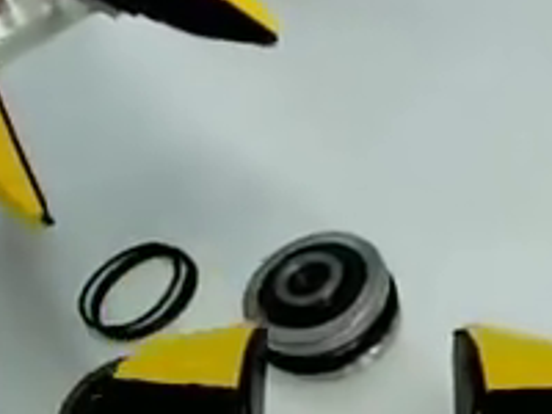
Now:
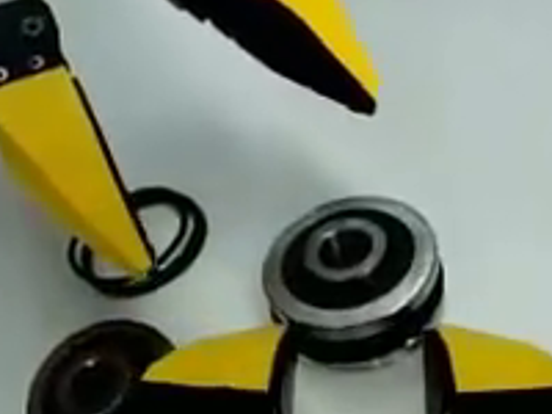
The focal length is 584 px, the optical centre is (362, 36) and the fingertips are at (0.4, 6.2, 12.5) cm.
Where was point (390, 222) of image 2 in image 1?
[347, 252]
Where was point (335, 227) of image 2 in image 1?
[300, 261]
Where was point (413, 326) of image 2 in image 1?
[371, 339]
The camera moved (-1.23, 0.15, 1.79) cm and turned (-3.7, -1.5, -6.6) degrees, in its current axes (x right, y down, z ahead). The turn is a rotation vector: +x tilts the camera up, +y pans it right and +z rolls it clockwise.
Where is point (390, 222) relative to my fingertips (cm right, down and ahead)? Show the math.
In image 1: (347, 252)
Lens distortion: small
Without the rotation = (347, 252) rotated by (3.7, 1.5, 6.6) degrees = (340, 208)
Parallax in x = 340 - 390 = -50 px
Pixels from centre = 340 - 362 = -22 px
Depth = (focal length × move right - pixels from centre × move ahead) / parallax = (584 × (-1.23) - (-22) × 1.79) / (-50) = (-718.32 - (-39.38)) / (-50) = -678.94 / (-50) = 13.6 cm
Right of the camera ≈ 0.7 cm
Down from the camera ≈ 4.5 cm
From the fingertips = (right, down, depth) - fingertips = (0.7, 4.5, 13.6) - (0.4, 6.2, 12.5) = (0.3, -1.7, 1.1) cm
Would closing now pinch that exact spot? maybe
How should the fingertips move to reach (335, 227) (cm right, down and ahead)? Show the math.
In image 1: (300, 261)
Lens distortion: large, but it mostly cancels out here
Without the rotation = (300, 261) rotated by (3.7, 1.5, 6.6) degrees = (294, 211)
Parallax in x = 294 - 335 = -41 px
Pixels from centre = 294 - 362 = -68 px
Depth = (focal length × move right - pixels from centre × move ahead) / parallax = (584 × (-1.23) - (-68) × 1.79) / (-41) = (-718.32 - (-121.72)) / (-41) = -596.6 / (-41) = 14.6 cm
Right of the camera ≈ -0.7 cm
Down from the camera ≈ 4.9 cm
From the fingertips = (right, down, depth) - fingertips = (-0.7, 4.9, 14.6) - (0.4, 6.2, 12.5) = (-1.1, -1.3, 2.1) cm
Would closing now pinch that exact spot? no
